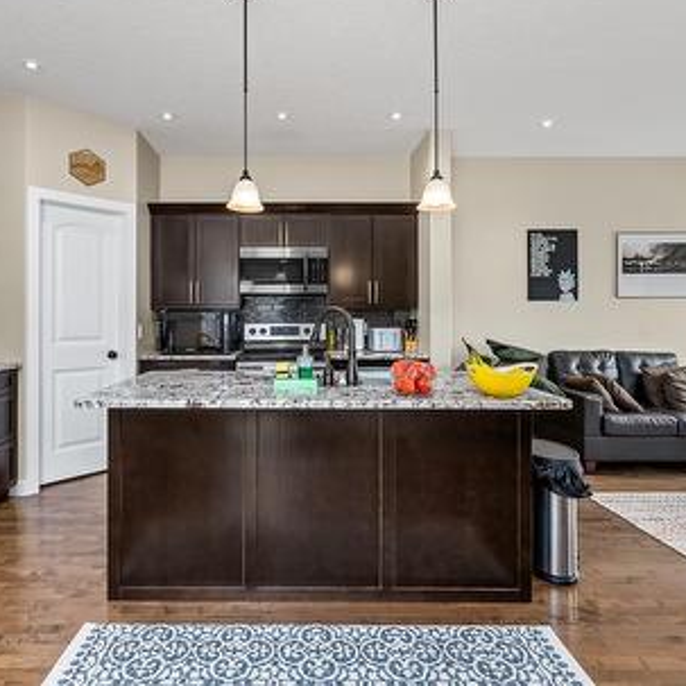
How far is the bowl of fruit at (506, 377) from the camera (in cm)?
243.4
